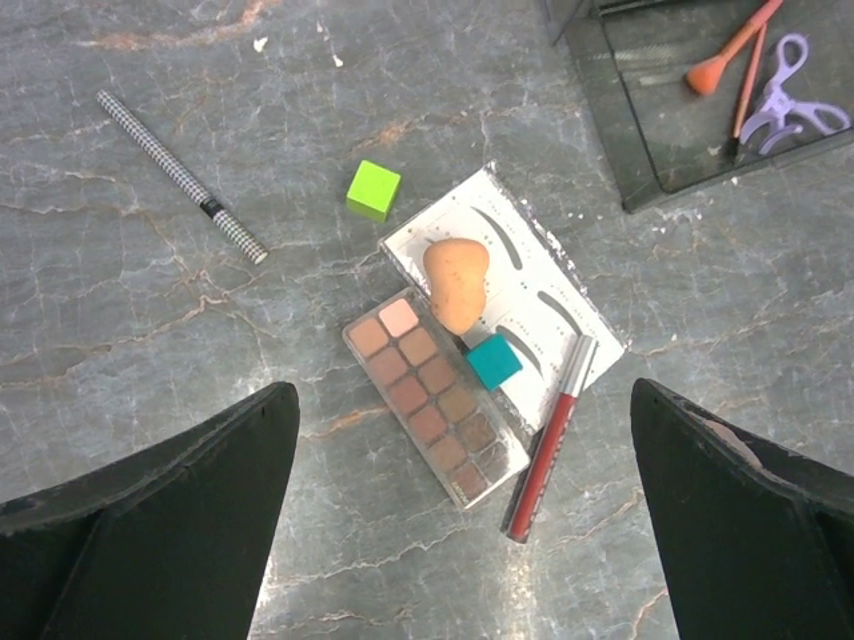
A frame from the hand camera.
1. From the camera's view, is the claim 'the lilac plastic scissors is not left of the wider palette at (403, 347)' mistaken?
no
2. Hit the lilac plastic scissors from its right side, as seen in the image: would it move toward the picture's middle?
yes
